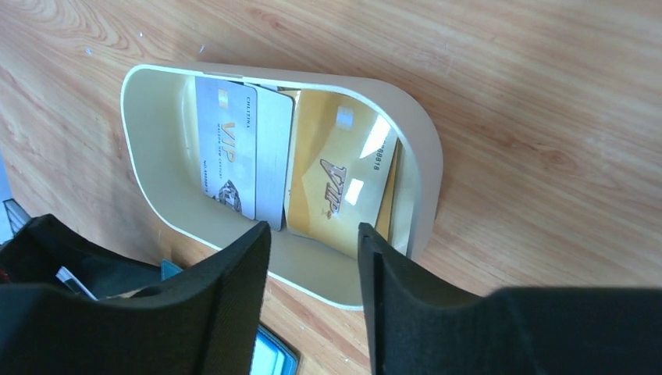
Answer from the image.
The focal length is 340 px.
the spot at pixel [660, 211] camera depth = 12 cm
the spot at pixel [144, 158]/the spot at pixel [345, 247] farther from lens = the spot at pixel [144, 158]
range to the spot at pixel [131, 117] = 21 cm
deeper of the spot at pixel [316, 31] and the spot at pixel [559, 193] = the spot at pixel [316, 31]
